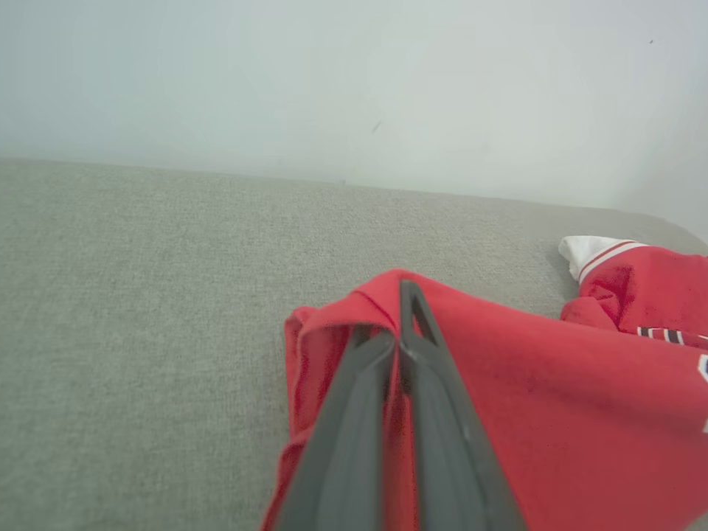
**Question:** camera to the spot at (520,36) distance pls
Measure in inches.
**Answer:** 17.5 in

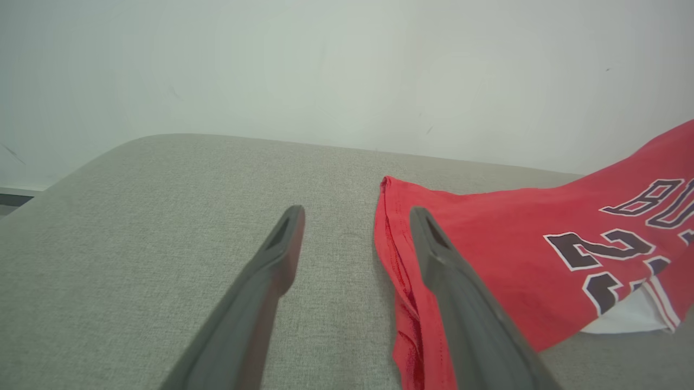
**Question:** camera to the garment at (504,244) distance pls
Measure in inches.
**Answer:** 9.8 in

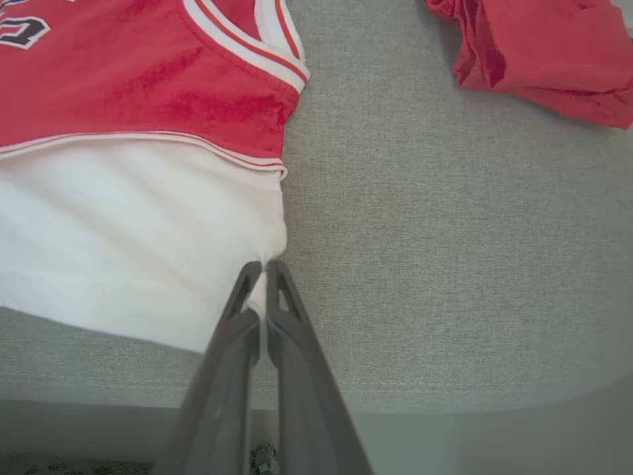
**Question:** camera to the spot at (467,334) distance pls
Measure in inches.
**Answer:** 8.2 in

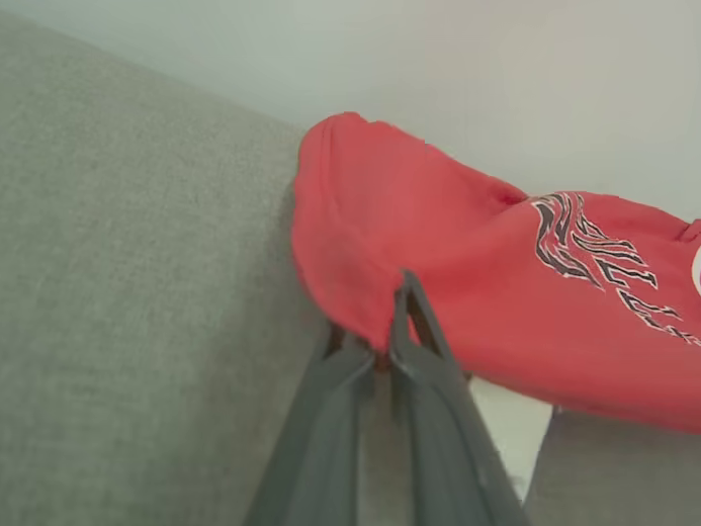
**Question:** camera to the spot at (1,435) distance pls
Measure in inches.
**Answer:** 4.0 in

